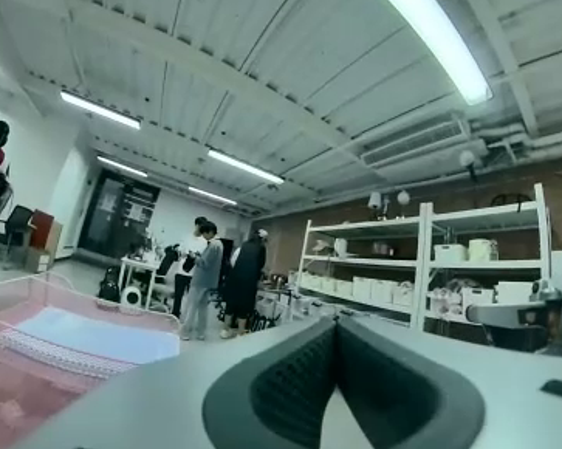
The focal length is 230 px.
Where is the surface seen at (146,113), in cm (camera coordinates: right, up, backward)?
(-211.9, 162.5, -325.9)

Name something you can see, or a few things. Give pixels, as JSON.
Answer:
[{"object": "notebook", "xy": [76, 341]}]

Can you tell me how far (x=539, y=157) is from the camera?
1.25 metres

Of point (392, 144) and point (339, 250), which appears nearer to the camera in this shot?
point (392, 144)

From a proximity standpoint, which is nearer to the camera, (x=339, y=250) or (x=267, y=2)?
(x=267, y=2)

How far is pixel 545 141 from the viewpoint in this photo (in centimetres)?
111.5

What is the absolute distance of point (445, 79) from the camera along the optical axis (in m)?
1.41

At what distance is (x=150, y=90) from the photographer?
2665 mm

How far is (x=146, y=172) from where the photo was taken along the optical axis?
4943 millimetres

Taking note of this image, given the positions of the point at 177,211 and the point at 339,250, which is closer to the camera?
the point at 339,250

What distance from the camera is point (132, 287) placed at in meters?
3.32

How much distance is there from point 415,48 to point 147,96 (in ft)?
10.54

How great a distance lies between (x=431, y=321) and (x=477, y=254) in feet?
2.91

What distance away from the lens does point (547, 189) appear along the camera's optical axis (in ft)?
4.18

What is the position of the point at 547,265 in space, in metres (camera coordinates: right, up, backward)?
(1.626, -0.302, -0.875)

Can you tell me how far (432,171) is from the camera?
2.29 meters

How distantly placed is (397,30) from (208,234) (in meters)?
3.17

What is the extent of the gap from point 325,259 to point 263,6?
265.7 centimetres
